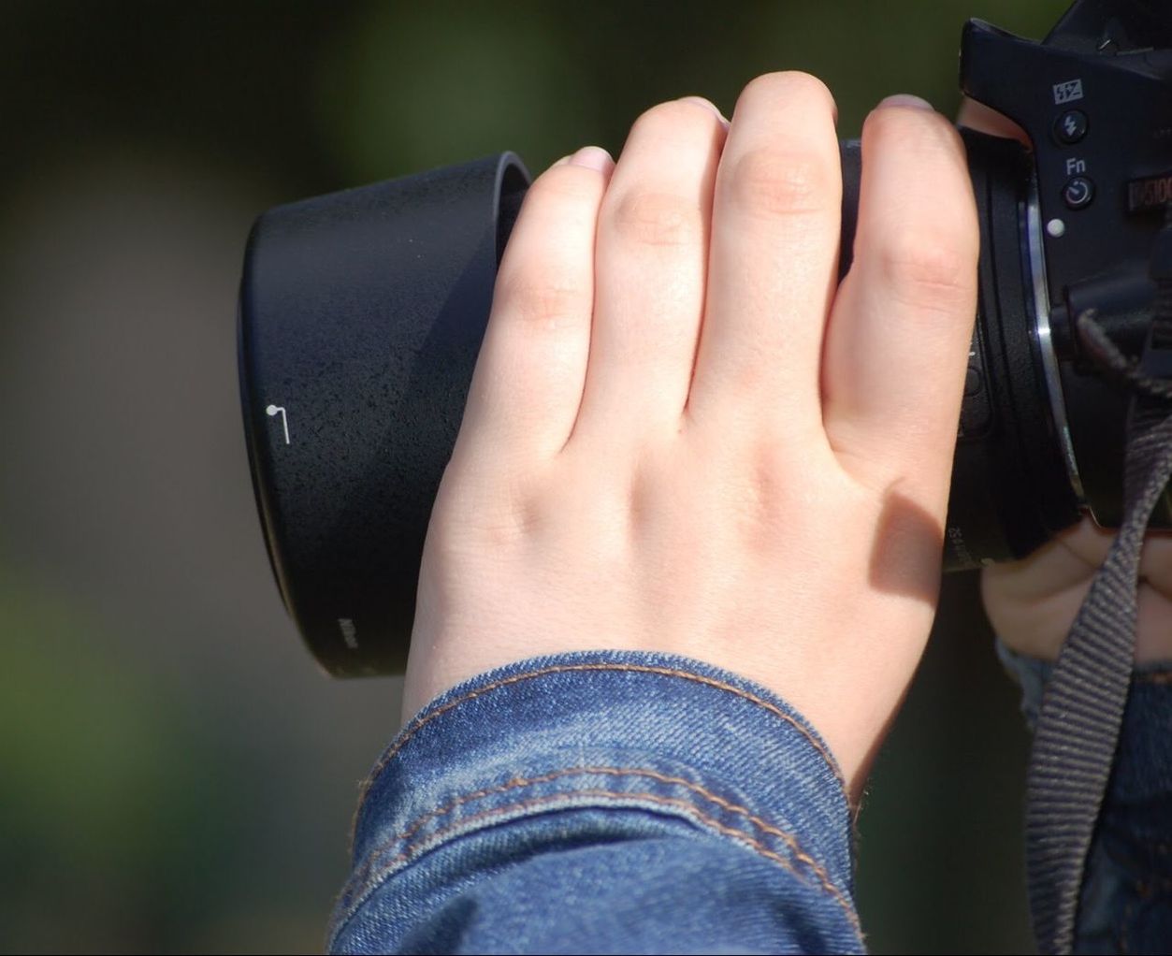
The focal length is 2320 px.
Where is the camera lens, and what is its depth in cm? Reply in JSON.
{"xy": [415, 349], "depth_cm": 37.4}
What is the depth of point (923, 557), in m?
0.34
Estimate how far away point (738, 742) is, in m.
0.31
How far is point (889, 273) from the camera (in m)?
0.34
